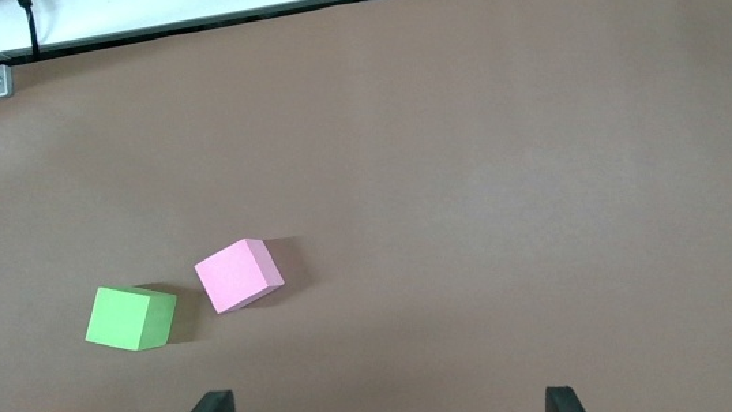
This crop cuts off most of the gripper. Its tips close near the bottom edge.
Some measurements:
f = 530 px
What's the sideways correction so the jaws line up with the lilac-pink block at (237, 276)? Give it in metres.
left by 0.188 metres
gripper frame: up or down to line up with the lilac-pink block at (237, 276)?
down
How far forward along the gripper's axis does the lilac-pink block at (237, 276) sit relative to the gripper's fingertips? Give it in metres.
0.398 metres
